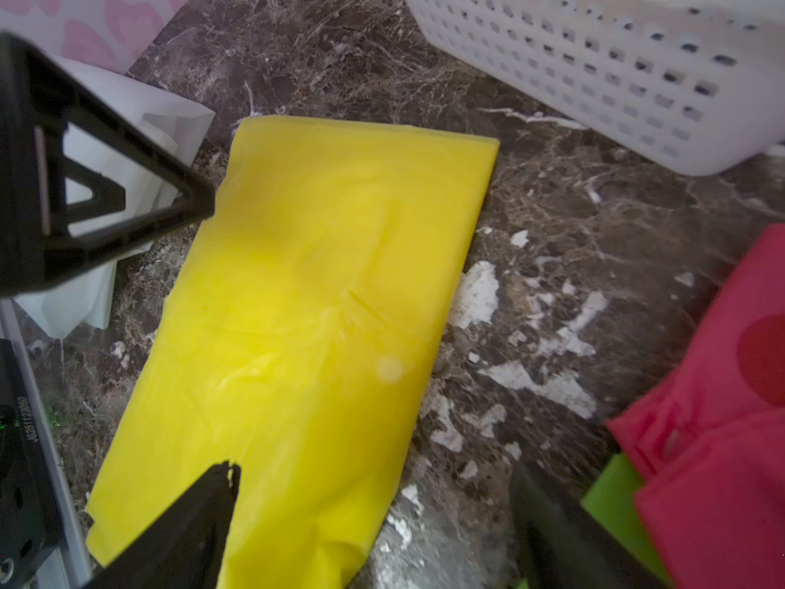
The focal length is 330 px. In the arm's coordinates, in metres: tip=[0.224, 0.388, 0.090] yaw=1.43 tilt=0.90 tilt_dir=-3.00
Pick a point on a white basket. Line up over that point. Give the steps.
White basket: pixel (698, 84)
Spot straight below the gripper: (419, 465)
Gap right in the image: about 0.117 m
Gap up in the image: about 0.118 m
Image right, in the arm's axes = (cos(yaw), sin(yaw)) = (cos(1.43), sin(1.43)) = (0.140, 0.990)
Image up, in the arm's axes = (-sin(yaw), cos(yaw)) = (-0.990, 0.140)
Move = gap right * image right + gap up * image up = 0.117 * (0.140, 0.990) + 0.118 * (-0.990, 0.140) = (-0.100, 0.132) m
Goal = tip + move = (0.224, 0.388) + (-0.100, 0.132) = (0.124, 0.520) m
Distance to move = sqrt((-0.100)^2 + 0.132^2) = 0.166 m
Already lined up (within 0.02 m)? 0.166 >= 0.02, so no
